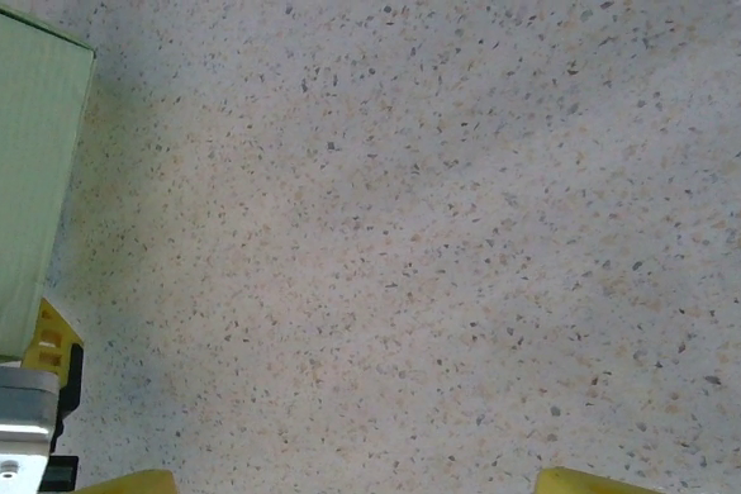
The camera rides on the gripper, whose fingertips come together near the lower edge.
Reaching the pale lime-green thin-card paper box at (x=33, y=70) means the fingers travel 13 cm left, 7 cm up and 15 cm forward.
